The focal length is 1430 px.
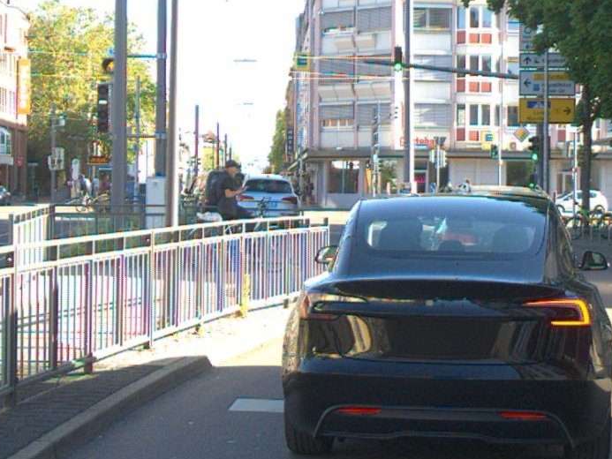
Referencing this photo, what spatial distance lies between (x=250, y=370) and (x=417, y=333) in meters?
4.43

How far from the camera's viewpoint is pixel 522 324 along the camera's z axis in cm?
726

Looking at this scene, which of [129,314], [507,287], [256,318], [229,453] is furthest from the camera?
[256,318]

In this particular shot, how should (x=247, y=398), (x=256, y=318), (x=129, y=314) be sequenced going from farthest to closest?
(x=256, y=318), (x=129, y=314), (x=247, y=398)

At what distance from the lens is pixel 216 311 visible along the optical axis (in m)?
13.5

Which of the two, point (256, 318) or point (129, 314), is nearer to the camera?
point (129, 314)

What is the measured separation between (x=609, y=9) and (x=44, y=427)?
21725mm

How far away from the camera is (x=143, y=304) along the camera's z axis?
11463mm

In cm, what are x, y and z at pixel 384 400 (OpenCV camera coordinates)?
(40, 83, 729)

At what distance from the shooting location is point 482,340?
7208 mm

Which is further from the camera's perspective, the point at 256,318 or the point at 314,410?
the point at 256,318

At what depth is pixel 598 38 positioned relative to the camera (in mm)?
28907

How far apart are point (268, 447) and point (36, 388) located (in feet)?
6.80

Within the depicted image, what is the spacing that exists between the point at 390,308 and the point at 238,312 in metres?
7.40

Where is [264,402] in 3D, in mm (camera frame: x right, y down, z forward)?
(-288, 1142, 9938)

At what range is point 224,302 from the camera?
13718mm

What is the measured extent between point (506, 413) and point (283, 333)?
695 cm

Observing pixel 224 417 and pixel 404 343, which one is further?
pixel 224 417

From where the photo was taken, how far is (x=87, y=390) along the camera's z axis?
951 cm

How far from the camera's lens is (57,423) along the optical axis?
8.36 metres

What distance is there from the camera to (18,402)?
8914 mm

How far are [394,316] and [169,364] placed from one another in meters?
4.10

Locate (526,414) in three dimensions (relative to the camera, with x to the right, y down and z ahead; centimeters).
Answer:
(111, 89, 718)
